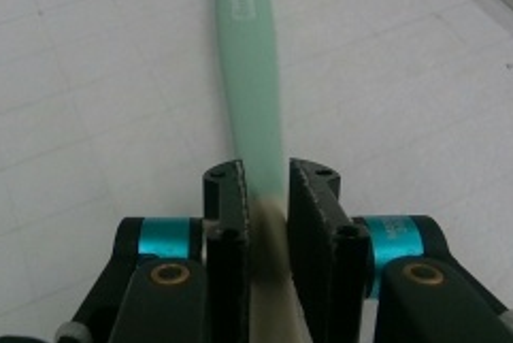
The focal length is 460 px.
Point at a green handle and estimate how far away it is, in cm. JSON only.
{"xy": [247, 67], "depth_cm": 13.5}
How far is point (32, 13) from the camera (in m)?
0.155
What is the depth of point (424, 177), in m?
0.121
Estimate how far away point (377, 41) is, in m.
0.147
